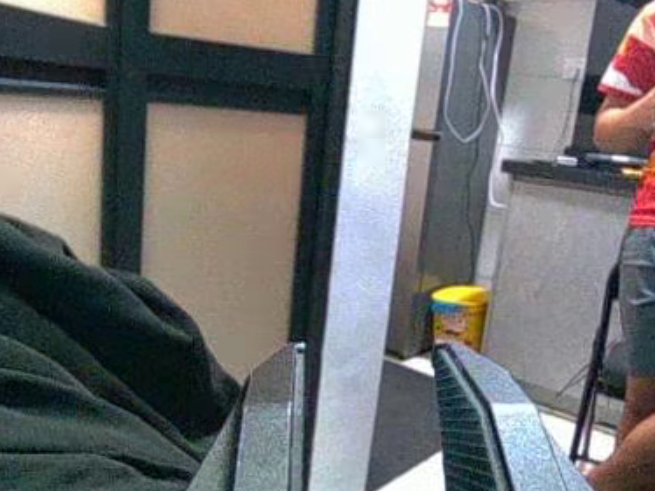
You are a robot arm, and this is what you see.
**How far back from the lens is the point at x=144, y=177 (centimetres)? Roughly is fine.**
It's 94 cm away.

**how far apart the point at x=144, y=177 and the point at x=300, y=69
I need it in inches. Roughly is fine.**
Just about 11 in.

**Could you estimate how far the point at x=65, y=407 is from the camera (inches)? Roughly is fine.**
That's 5 in.

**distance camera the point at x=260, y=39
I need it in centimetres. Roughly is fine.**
100 cm from the camera.

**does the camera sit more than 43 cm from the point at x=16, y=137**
Yes.

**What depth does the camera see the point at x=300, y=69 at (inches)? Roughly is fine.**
41 in, roughly.

